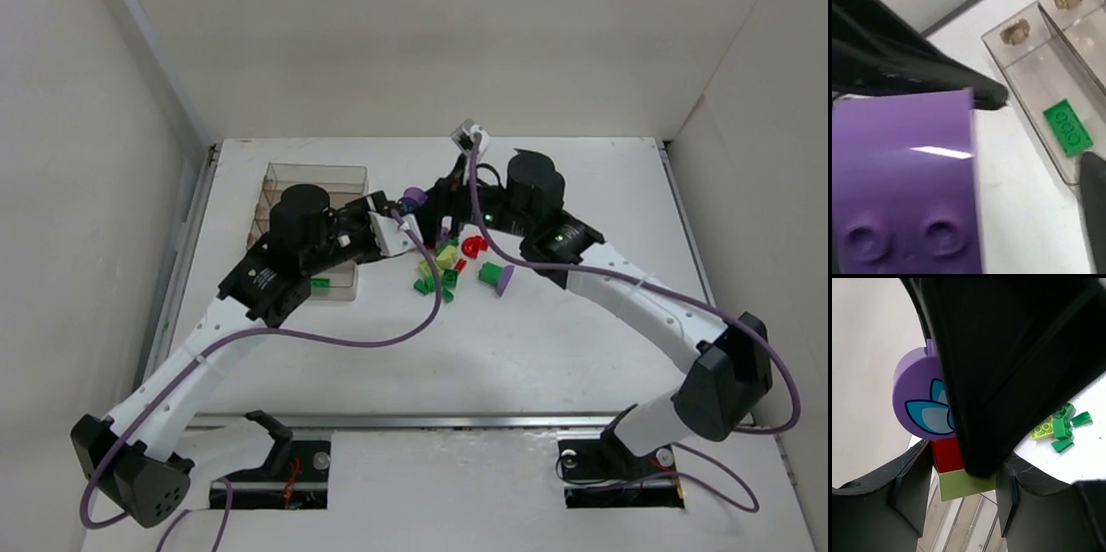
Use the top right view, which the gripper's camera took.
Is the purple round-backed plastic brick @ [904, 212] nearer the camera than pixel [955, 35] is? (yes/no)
Yes
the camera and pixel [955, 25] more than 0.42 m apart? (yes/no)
Yes
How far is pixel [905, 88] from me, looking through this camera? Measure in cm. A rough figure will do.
14 cm
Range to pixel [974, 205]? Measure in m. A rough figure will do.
0.10 m
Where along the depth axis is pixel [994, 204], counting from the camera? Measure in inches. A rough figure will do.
20 in
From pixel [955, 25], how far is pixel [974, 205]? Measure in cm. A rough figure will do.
61 cm
